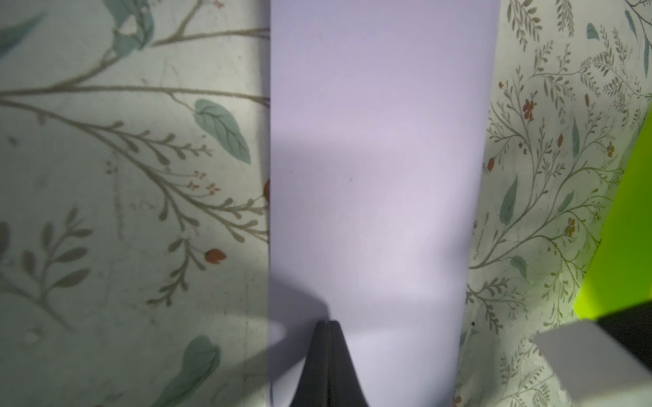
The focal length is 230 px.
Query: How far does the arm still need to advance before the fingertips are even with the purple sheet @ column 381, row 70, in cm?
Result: 3.7
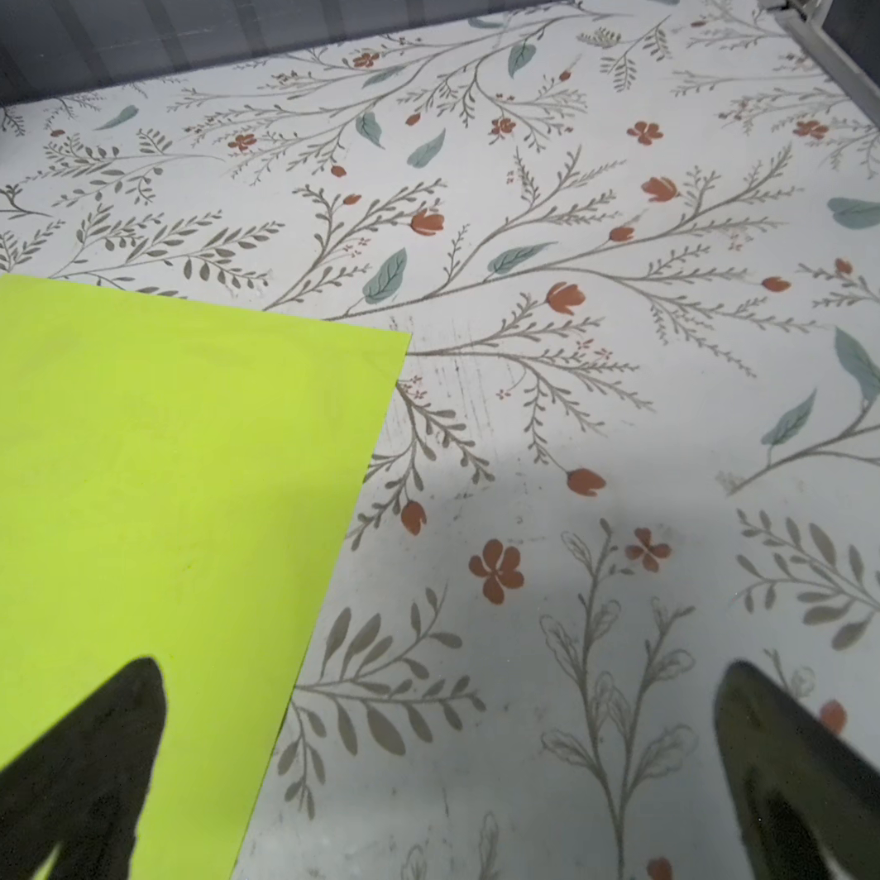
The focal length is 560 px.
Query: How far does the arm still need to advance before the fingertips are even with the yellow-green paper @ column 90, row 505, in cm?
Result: 9.3
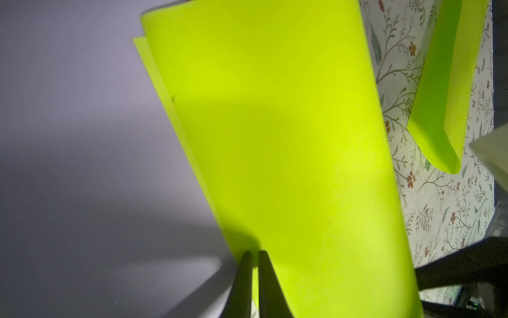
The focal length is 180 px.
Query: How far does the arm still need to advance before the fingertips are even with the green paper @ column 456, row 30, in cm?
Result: 15.8
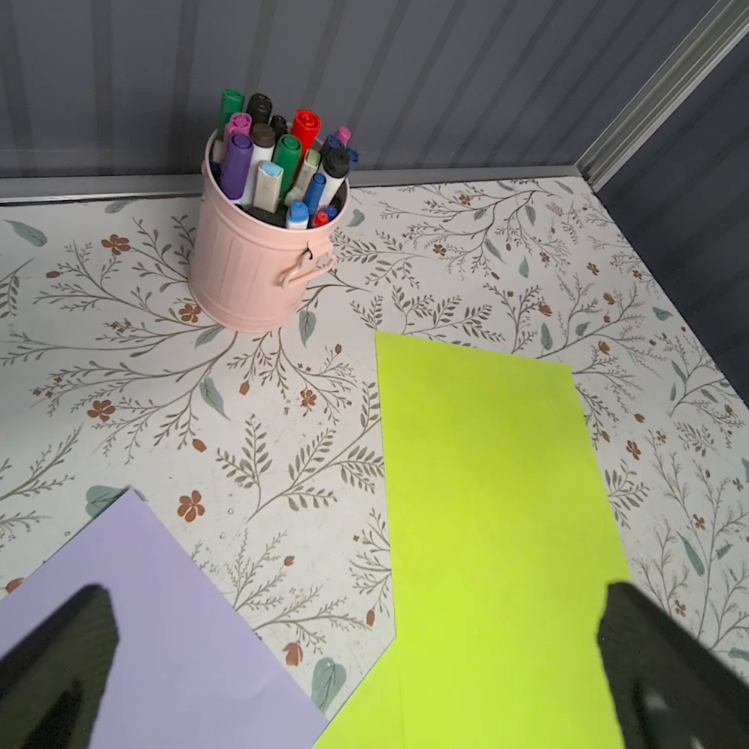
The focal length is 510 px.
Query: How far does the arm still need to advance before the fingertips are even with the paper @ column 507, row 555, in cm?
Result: 20.1
